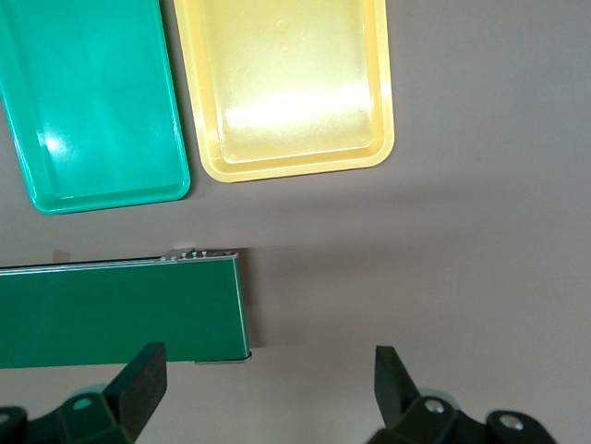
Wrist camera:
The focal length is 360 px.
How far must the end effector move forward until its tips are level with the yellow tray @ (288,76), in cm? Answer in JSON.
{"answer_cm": 35.3}
